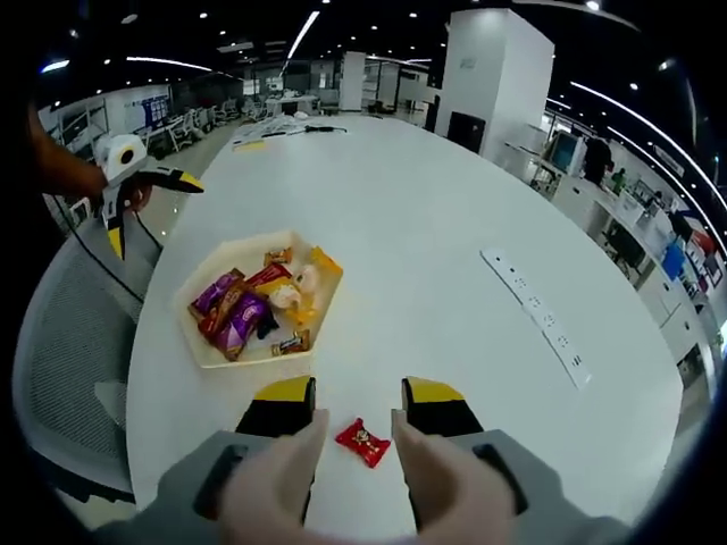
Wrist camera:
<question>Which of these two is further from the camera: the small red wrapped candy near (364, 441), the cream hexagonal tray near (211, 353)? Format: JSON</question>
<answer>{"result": "cream hexagonal tray"}</answer>
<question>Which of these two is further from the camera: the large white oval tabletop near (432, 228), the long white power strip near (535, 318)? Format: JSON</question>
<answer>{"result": "large white oval tabletop"}</answer>
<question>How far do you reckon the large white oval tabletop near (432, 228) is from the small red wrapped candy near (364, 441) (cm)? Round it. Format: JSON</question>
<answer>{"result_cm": 37}</answer>
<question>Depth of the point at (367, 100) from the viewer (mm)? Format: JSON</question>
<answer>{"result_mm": 5269}</answer>
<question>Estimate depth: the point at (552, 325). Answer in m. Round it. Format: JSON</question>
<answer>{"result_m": 0.28}</answer>
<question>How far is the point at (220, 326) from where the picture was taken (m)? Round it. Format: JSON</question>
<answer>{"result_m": 0.23}</answer>
